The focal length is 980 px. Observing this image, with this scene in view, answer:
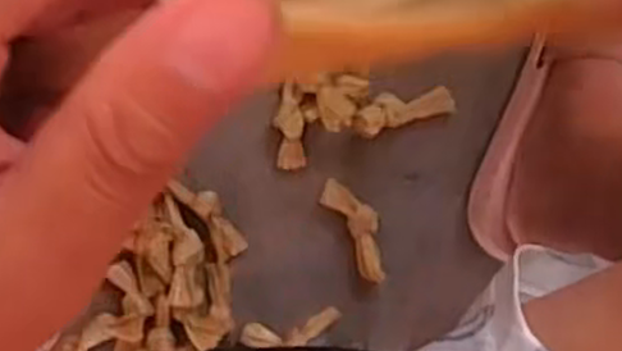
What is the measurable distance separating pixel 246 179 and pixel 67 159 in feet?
1.861

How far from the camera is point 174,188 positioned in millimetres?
693

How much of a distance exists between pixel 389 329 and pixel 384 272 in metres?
0.043

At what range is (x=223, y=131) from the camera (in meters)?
0.709

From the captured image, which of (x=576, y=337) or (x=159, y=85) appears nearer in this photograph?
(x=159, y=85)

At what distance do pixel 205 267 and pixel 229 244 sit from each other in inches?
0.98

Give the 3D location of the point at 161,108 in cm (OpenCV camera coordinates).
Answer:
(-2.2, -1.0, 14.2)

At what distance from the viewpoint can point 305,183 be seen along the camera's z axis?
2.344ft

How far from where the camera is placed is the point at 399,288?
28.86 inches

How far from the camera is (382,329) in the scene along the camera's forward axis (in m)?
0.732

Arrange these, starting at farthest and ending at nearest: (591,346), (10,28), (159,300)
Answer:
1. (159,300)
2. (591,346)
3. (10,28)

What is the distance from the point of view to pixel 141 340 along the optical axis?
27.45 inches

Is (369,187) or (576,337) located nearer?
(576,337)

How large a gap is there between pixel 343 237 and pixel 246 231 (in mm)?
72

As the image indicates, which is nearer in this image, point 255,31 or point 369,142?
point 255,31

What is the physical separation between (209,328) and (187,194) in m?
0.099

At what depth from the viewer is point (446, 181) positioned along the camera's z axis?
0.724m

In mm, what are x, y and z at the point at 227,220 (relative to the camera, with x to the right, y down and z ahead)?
(-61, 33, 707)

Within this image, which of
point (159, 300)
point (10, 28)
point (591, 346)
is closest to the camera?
point (10, 28)

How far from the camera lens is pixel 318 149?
2.340ft

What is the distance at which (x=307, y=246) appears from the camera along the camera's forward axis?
719 millimetres

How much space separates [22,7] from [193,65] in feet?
0.085

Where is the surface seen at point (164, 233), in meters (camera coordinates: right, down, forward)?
(-0.104, 0.041, 0.690)
